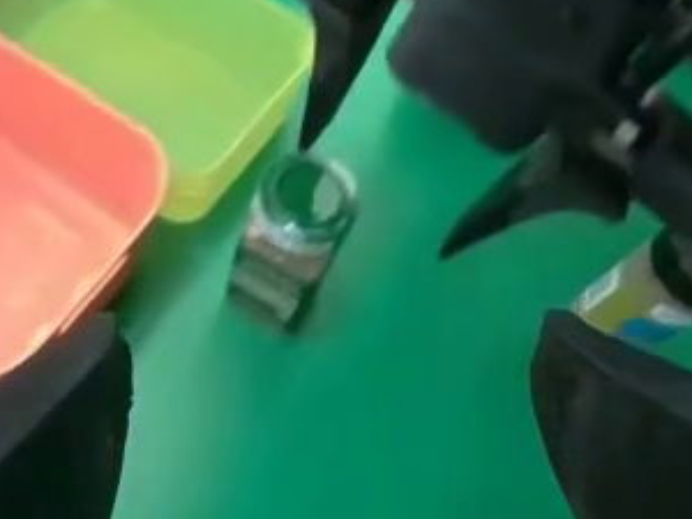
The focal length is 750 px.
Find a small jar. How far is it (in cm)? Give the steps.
Location: (294, 236)
Edge pixels: (251, 214), (333, 256)
Size in the image = sqrt((333 - 251)^2 + (256 - 214)^2) = 92 px
Actual size ≈ 4.2 cm
Distance from the camera = focal length * actual size / size in the image = 750 * 4.2 / 92 = 34.2 cm
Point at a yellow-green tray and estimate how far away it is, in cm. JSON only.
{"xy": [211, 12], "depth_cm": 44.7}
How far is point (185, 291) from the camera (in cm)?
40.5
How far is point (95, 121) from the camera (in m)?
0.360
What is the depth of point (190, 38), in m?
0.471
